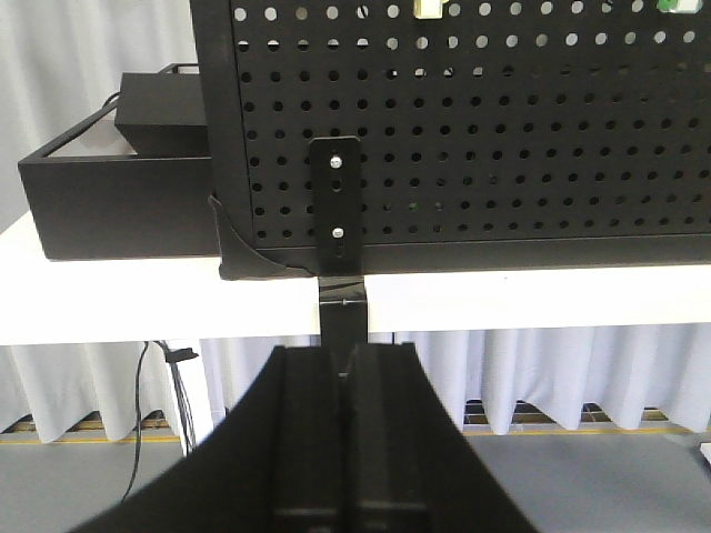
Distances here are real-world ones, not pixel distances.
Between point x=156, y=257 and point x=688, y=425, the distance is 1446 millimeters.
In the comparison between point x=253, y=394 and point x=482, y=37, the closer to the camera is point x=253, y=394.
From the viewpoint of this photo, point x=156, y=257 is 390 millimeters away.
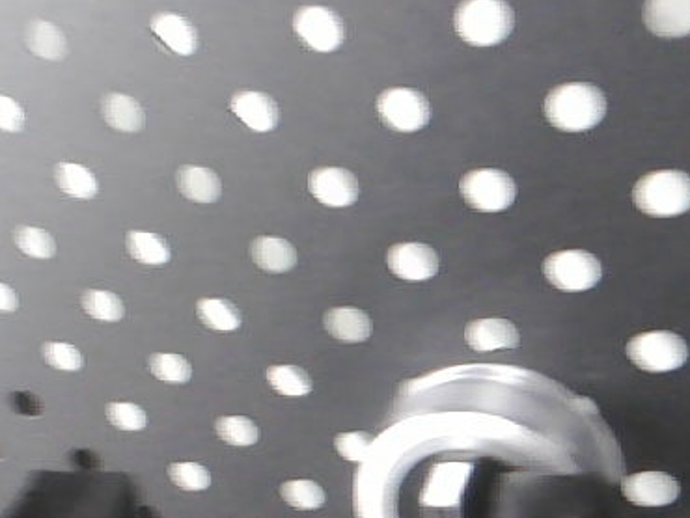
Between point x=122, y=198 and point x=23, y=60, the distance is 28 millimeters.
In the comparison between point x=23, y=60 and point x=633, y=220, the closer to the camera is point x=633, y=220.
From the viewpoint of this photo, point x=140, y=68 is 153 millimeters away.
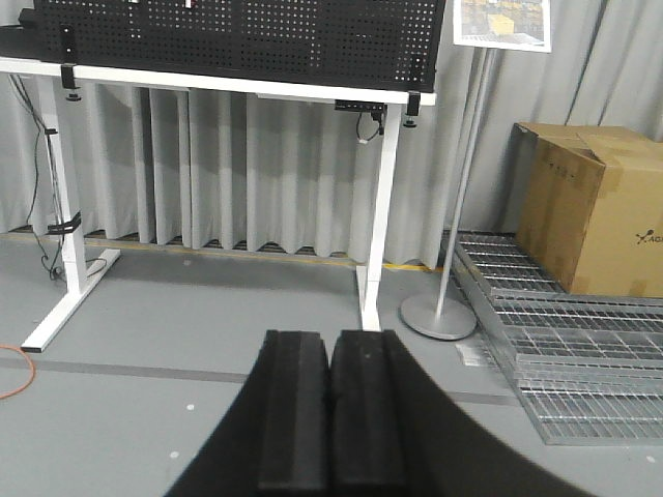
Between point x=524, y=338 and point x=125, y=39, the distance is 1438 millimeters.
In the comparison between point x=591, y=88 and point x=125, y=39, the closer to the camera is point x=125, y=39.
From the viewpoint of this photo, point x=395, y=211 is 2219 millimeters away.
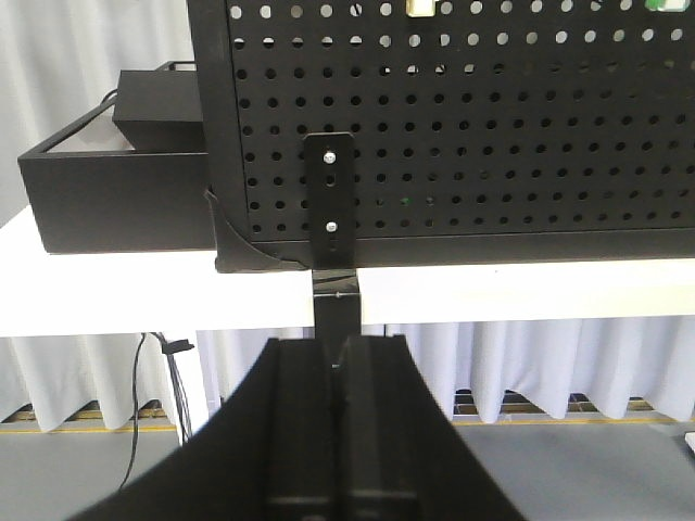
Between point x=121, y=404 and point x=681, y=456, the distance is 1348 millimeters.
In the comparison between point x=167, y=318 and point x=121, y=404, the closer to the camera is point x=167, y=318.
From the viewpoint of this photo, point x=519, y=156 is 327 millimeters away.
